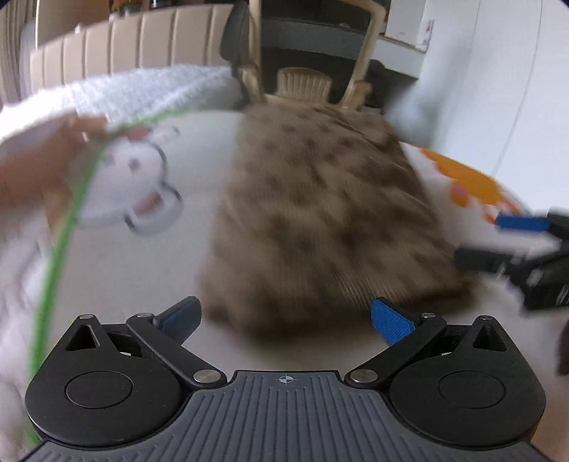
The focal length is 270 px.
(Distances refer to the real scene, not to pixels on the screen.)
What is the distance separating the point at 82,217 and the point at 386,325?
27.3 centimetres

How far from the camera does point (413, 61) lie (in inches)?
41.14

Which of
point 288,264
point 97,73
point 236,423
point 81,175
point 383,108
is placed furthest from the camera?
point 383,108

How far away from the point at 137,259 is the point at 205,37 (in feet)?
4.261

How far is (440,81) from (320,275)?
132.7cm

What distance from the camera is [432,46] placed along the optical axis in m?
0.936

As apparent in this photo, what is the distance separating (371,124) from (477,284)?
0.627ft

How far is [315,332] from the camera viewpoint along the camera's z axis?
0.524ft

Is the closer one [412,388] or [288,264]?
[412,388]

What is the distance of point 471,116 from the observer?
31.51 inches

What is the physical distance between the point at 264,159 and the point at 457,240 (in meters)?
0.222

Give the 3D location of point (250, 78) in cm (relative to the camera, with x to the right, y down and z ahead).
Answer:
(-14.3, -59.3, 87.2)

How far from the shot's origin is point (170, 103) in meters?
0.498

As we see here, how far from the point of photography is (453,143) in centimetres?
94.4

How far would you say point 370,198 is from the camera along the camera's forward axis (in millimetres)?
176

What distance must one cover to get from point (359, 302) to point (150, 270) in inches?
5.86

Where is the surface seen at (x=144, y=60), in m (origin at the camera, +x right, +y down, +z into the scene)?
(-0.775, -0.938, 1.032)

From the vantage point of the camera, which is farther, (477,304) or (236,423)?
(477,304)

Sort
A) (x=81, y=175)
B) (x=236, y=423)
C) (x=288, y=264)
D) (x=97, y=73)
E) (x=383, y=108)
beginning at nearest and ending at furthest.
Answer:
(x=236, y=423), (x=288, y=264), (x=81, y=175), (x=97, y=73), (x=383, y=108)

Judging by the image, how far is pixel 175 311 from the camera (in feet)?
0.336

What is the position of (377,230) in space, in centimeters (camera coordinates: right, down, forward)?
(6.0, -0.2, 16.9)

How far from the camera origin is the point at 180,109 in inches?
17.68

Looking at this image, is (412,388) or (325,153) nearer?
(412,388)
